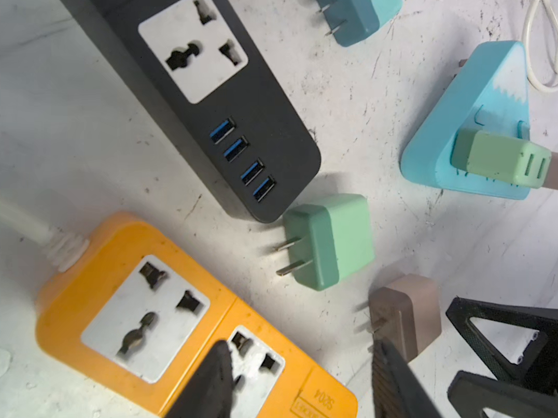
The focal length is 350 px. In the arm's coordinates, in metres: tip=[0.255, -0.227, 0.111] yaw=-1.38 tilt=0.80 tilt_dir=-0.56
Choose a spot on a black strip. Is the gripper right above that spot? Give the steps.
Black strip: at (164, 18)
Going straight down, the gripper lands at: (214, 305)
Error right in the picture: about -0.025 m
Error up in the picture: about 0.108 m
Picture right, in the arm's axes = (cos(yaw), sin(yaw)) = (cos(-1.38), sin(-1.38)) = (0.190, -0.982)
Picture up, in the arm's axes = (-sin(yaw), cos(yaw)) = (0.982, 0.190)
Move = error right * picture right + error up * picture up = -0.025 * (0.190, -0.982) + 0.108 * (0.982, 0.190) = (0.101, 0.045) m
Goal = tip + move = (0.255, -0.227) + (0.101, 0.045) = (0.356, -0.182) m
Distance to move = sqrt(0.101^2 + 0.045^2) = 0.111 m
Lined up (within 0.02 m)? 0.111 >= 0.02, so no
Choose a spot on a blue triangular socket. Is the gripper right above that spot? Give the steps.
Blue triangular socket: at (475, 115)
Going straight down, the gripper lands at: (214, 305)
Error right in the picture: about 0.188 m
Error up in the picture: about 0.097 m
Picture right, in the arm's axes = (cos(yaw), sin(yaw)) = (cos(-1.38), sin(-1.38)) = (0.190, -0.982)
Picture up, in the arm's axes = (-sin(yaw), cos(yaw)) = (0.982, 0.190)
Move = error right * picture right + error up * picture up = 0.188 * (0.190, -0.982) + 0.097 * (0.982, 0.190) = (0.131, -0.166) m
Goal = tip + move = (0.255, -0.227) + (0.131, -0.166) = (0.386, -0.393) m
Distance to move = sqrt(0.131^2 + (-0.166)^2) = 0.211 m
Lined up (within 0.02 m)? 0.211 >= 0.02, so no
